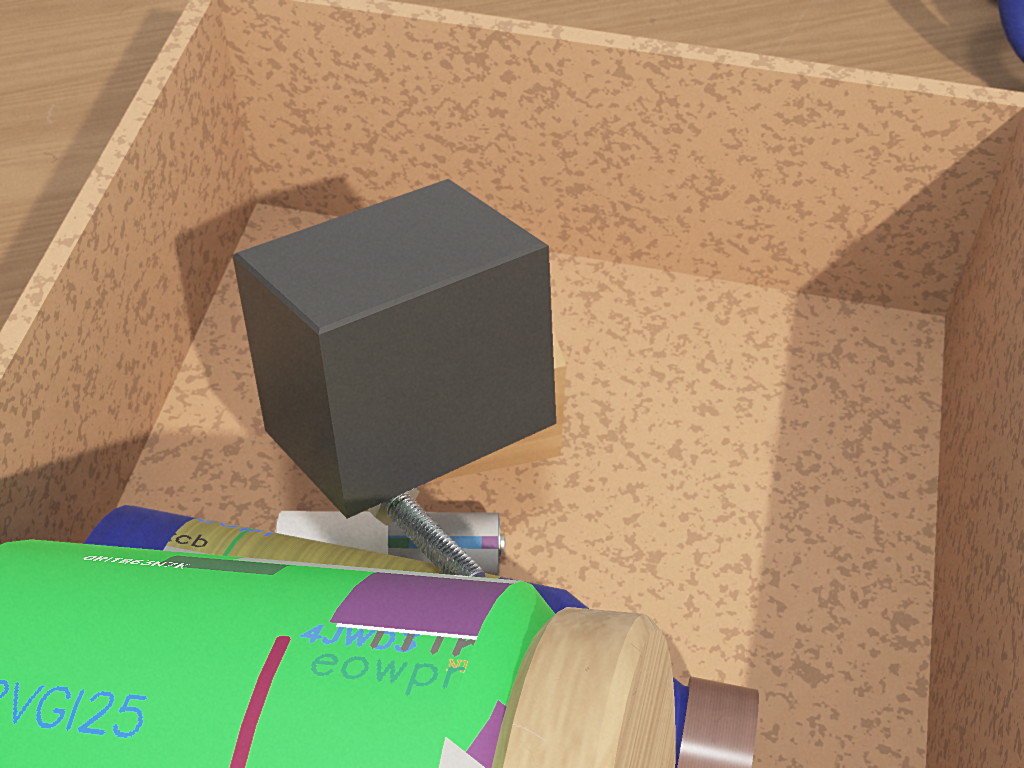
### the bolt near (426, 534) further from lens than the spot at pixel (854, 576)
nope

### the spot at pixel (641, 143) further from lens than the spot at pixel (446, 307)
yep

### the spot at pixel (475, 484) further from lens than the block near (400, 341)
yep

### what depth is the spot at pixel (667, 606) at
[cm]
32.6 centimeters

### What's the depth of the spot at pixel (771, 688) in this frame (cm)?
31.4 centimeters

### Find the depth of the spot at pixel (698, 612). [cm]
32.5 centimeters

